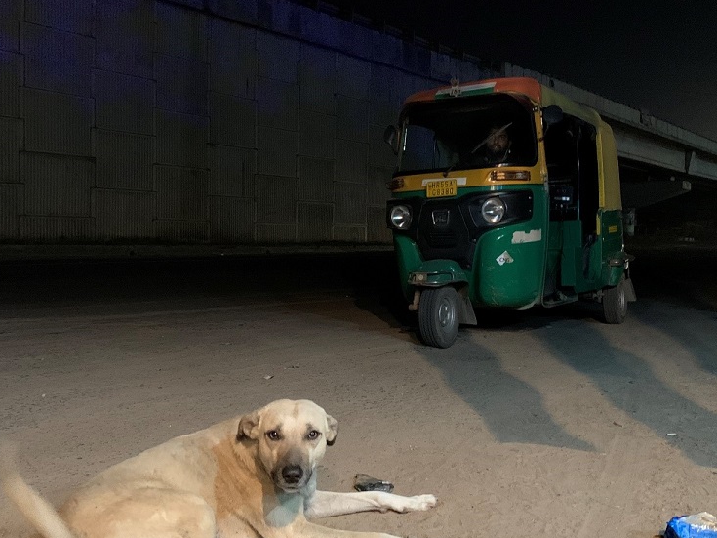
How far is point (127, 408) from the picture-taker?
607cm

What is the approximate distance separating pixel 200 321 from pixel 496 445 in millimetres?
5934

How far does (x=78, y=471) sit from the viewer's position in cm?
466

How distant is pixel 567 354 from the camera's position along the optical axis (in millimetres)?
9121

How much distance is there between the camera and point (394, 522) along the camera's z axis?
407cm

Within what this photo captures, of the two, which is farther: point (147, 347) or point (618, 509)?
point (147, 347)

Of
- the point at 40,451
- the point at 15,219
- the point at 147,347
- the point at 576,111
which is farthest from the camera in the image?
the point at 15,219

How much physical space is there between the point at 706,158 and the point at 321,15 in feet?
106

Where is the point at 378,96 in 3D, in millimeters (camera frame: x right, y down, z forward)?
(971, -8199, 38094)

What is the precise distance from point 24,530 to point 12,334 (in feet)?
18.0

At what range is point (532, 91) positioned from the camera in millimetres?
9585

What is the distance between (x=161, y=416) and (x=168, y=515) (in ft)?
9.01

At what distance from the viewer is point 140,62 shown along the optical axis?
2720cm

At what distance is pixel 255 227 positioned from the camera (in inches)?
1225

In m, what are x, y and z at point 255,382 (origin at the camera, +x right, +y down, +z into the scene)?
(-0.92, 1.01, 7.07)

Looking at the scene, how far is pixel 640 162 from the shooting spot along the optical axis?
46412 millimetres

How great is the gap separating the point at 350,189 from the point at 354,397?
2983cm

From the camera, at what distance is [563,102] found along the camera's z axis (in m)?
10.5

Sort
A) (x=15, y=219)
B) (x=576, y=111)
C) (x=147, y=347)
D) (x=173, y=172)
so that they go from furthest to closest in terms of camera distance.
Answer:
(x=173, y=172), (x=15, y=219), (x=576, y=111), (x=147, y=347)

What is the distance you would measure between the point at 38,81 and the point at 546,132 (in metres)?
19.1

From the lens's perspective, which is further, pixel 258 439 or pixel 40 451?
pixel 40 451

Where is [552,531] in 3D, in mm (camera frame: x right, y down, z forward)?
(964, 1303, 3939)

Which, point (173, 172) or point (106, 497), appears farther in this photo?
point (173, 172)
